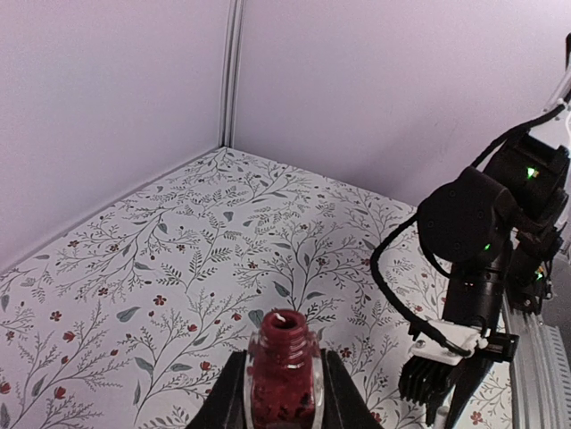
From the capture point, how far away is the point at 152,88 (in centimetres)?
54.1

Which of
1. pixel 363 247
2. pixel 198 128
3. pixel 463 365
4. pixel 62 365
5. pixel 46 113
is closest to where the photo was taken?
pixel 463 365

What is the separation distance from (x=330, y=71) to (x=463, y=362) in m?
0.65

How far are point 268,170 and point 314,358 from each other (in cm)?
65.8

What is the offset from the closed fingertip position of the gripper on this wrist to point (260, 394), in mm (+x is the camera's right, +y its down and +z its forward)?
(-6, -5, -26)

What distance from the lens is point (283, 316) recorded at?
0.08 metres

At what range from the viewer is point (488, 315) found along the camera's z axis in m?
0.21

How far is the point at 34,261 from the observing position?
354mm

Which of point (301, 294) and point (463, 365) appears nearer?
point (463, 365)

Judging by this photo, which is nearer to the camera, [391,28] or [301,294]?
[301,294]

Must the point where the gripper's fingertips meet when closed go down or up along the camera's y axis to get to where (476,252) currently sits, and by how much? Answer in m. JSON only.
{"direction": "up", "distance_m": 0.024}

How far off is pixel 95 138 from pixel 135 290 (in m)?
0.28

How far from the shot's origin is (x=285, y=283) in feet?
1.35

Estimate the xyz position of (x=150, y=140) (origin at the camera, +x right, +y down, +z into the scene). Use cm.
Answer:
(-27.9, -14.6, 58.8)

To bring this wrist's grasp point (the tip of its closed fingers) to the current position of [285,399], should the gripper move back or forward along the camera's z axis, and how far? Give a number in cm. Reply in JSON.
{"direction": "back", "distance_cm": 2.7}

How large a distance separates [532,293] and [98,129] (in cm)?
84.2

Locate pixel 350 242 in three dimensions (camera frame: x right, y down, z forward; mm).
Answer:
(115, 55, 512)

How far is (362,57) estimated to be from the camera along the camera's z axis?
612mm

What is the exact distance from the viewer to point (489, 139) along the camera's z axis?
562mm

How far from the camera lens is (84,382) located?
236 mm

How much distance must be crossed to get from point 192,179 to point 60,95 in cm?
32.8

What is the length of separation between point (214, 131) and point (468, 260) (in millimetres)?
743

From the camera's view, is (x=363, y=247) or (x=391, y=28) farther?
(x=391, y=28)

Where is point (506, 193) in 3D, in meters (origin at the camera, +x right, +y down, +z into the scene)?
(0.154, -0.012, 0.171)

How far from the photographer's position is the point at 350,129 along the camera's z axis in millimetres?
699

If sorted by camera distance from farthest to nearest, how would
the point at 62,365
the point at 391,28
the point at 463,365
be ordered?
the point at 391,28, the point at 62,365, the point at 463,365

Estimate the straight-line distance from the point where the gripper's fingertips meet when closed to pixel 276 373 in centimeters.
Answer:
2.4
